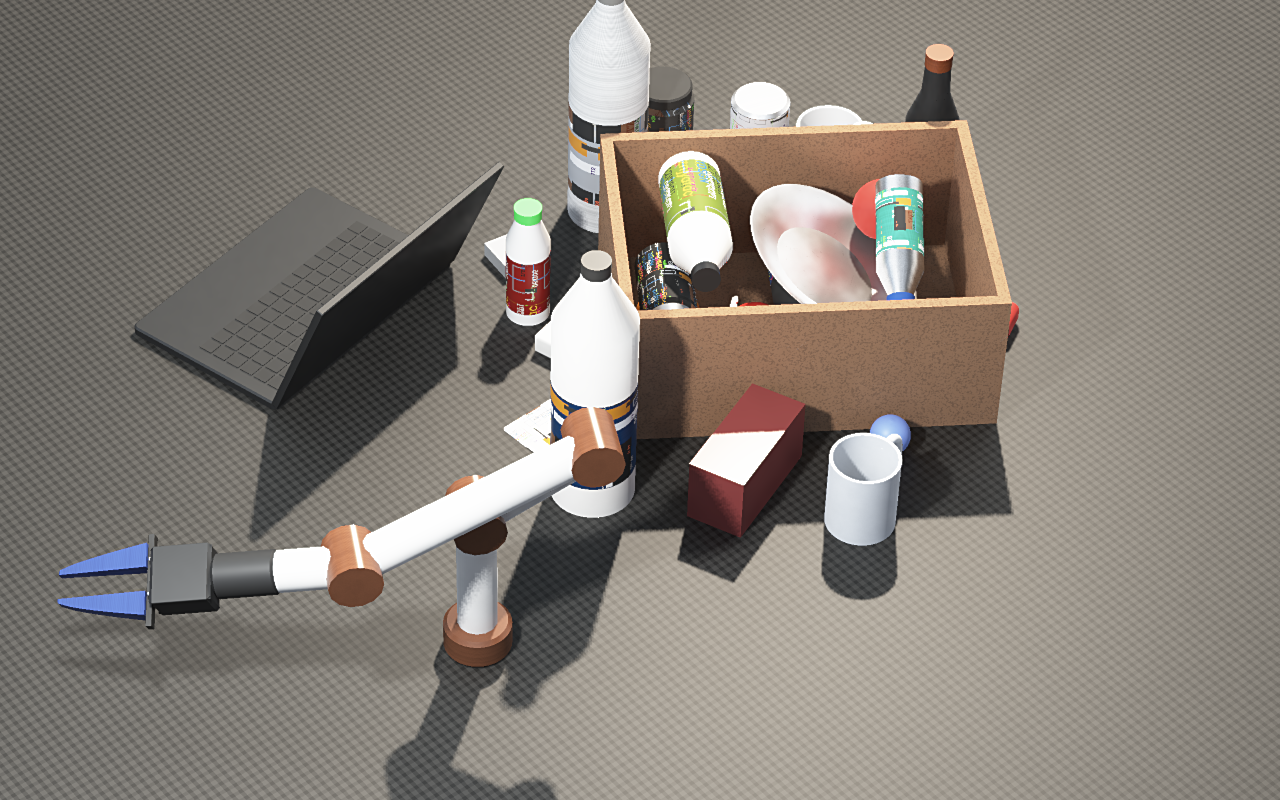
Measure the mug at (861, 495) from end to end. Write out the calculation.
Real span ≈ 11.4 cm
Endpoints: (858, 544), (867, 433)
Apparent span = sqrt((867 - 858)^2 + (544 - 433)^2) = 111 px
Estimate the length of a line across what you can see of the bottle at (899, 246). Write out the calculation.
Real span ≈ 13.6 cm
Endpoints: (898, 175), (900, 299)
Apparent span = sqrt((900 - 898)^2 + (299 - 175)^2) = 124 px
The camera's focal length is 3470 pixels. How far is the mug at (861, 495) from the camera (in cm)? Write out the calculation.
Depth = focal length * real span / apparent span = 3470 * 11.4 / 111 = 356.4 cm
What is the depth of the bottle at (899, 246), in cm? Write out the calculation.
Depth = focal length * real span / apparent span = 3470 * 13.6 / 124 = 380.6 cm
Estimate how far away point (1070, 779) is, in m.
3.319
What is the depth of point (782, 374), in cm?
360.1
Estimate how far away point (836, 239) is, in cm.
375.2
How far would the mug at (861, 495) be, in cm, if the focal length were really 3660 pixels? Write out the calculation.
Depth = focal length * real span / apparent span = 3660 * 11.4 / 111 = 375.9 cm
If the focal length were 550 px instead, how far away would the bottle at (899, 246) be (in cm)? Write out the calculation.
Depth = focal length * real span / apparent span = 550 * 13.6 / 124 = 60.3 cm
